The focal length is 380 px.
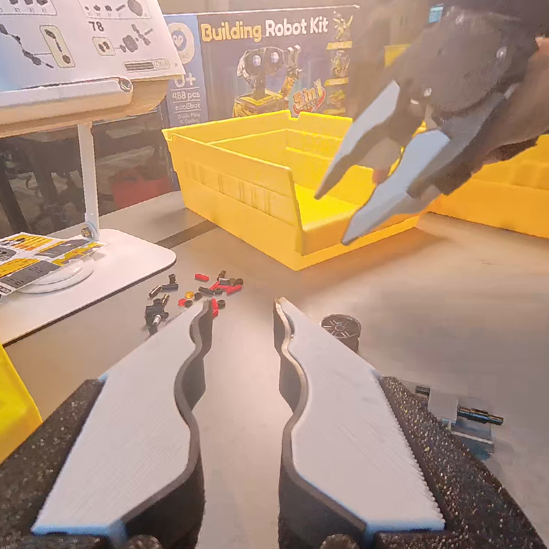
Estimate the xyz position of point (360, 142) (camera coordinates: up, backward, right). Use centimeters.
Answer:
(10.1, -34.1, 6.8)

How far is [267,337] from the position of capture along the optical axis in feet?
0.991

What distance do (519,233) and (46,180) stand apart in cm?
202.0

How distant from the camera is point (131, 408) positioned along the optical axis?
80 mm

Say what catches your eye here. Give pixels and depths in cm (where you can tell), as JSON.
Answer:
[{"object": "bench", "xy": [484, 332], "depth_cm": 30.5}, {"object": "white stand", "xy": [91, 268], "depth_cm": 40.2}, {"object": "black wheel", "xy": [339, 325]}, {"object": "black pin", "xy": [479, 418], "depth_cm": 21.4}]

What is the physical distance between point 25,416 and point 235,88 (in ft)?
1.894

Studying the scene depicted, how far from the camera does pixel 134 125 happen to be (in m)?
1.743

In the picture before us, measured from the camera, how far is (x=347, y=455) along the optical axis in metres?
0.071

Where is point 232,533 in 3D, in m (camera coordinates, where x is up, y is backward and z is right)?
(-0.126, -0.163, -0.021)

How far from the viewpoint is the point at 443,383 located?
25.4cm

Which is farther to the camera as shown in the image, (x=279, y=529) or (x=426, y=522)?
(x=279, y=529)

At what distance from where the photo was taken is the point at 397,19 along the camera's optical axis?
0.735 metres

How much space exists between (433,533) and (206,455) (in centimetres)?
17.2

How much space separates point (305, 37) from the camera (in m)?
0.652

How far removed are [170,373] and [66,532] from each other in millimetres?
43

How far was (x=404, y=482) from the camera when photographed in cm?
6.6
